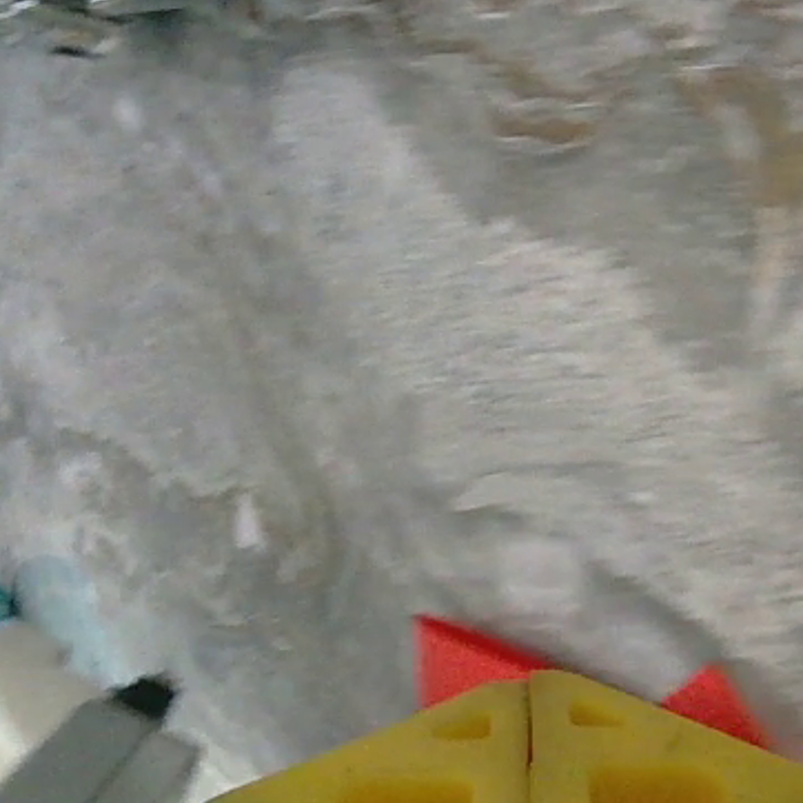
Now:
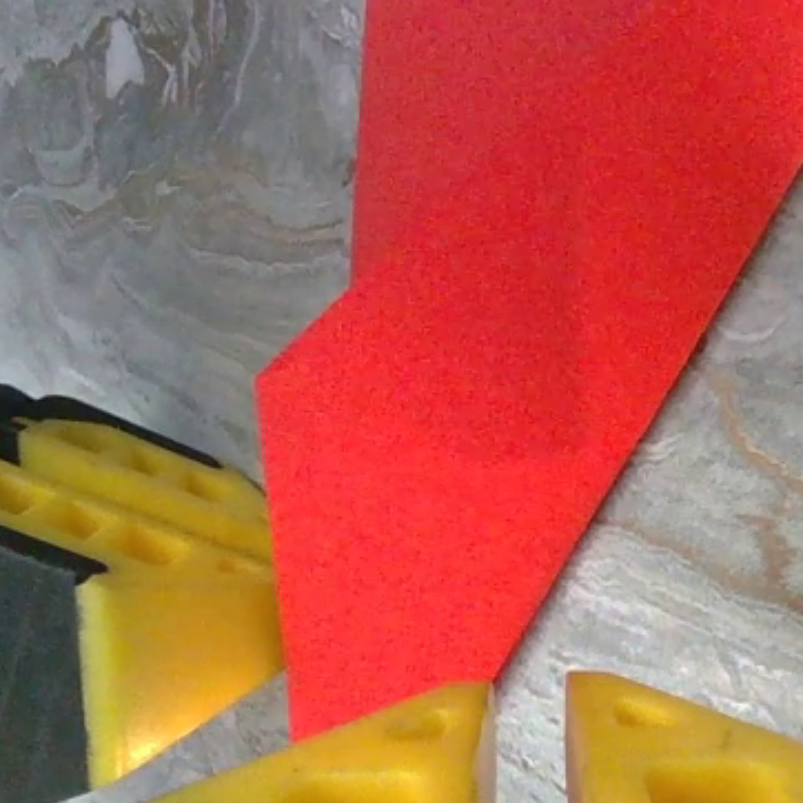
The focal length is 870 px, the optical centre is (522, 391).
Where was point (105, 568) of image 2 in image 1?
out of view
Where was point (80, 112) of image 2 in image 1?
[216, 544]
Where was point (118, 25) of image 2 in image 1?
[245, 499]
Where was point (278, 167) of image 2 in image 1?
[369, 682]
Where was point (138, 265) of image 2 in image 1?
[261, 690]
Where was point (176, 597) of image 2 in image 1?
out of view
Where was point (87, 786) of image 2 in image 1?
out of view
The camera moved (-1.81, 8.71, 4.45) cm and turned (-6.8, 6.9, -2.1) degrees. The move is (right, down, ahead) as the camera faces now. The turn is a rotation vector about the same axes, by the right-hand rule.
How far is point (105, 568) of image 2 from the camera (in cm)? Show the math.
Same point in image 1: out of view, so can't triangulate
Depth by eye ≈ 12.9 cm
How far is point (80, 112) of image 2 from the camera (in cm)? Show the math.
Same point in image 1: (216, 544)
Lens distortion: small
Corrected for the turn = (216, 544) rotated by (6.8, -6.9, 2.1) degrees = (94, 431)
Parallax in y = 431 - 112 = 319 px
Pixels from centre = 431 - 391 = 40 px
Depth = (focal length × move down - pixels from centre × move ahead) / parallax = (870 × 8.71 - 40 × 4.45) / 319 = (7577.7 - 178) / 319 = 7399.7 / 319 = 23.2 cm
